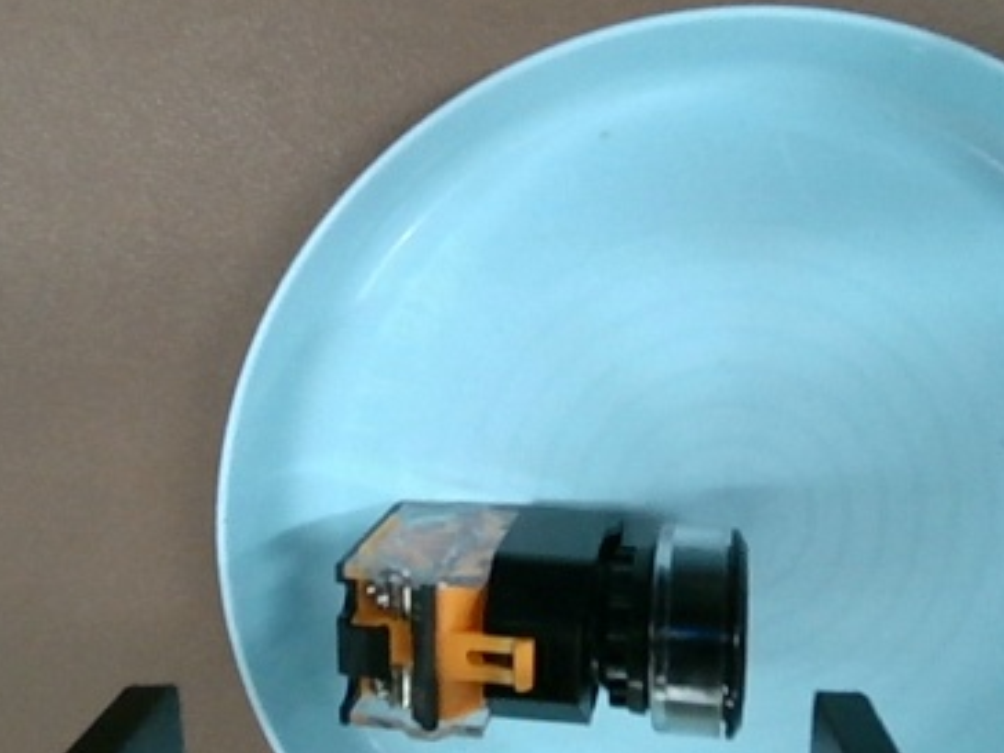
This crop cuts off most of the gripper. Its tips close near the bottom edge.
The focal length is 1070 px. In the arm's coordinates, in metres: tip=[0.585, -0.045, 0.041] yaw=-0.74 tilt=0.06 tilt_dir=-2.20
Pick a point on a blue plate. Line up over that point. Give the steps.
Blue plate: at (914, 307)
Where the gripper would land: (499, 718)
Error right in the image: about 0.076 m
Error up in the image: about 0.062 m
Image right, in the arm's axes = (cos(yaw), sin(yaw)) = (cos(-0.74), sin(-0.74)) = (0.738, -0.674)
Image up, in the arm's axes = (-sin(yaw), cos(yaw)) = (0.674, 0.738)
Move = error right * image right + error up * image up = 0.076 * (0.738, -0.674) + 0.062 * (0.674, 0.738) = (0.098, -0.005) m
Target = tip + move = (0.585, -0.045) + (0.098, -0.005) = (0.683, -0.050) m
Distance to move = sqrt(0.098^2 + (-0.005)^2) = 0.098 m
Lined up to begin with (within 0.02 m)? 0.098 >= 0.02, so no
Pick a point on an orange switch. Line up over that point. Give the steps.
Orange switch: at (500, 627)
Where the gripper would land: (499, 718)
Error right in the image: about 0.001 m
Error up in the image: about 0.016 m
Image right, in the arm's axes = (cos(yaw), sin(yaw)) = (cos(-0.74), sin(-0.74)) = (0.738, -0.674)
Image up, in the arm's axes = (-sin(yaw), cos(yaw)) = (0.674, 0.738)
Move = error right * image right + error up * image up = 0.001 * (0.738, -0.674) + 0.016 * (0.674, 0.738) = (0.012, 0.011) m
Target = tip + move = (0.585, -0.045) + (0.012, 0.011) = (0.597, -0.034) m
Distance to move = sqrt(0.012^2 + 0.011^2) = 0.016 m
Lined up to begin with (within 0.02 m)? 0.016 < 0.02, so yes
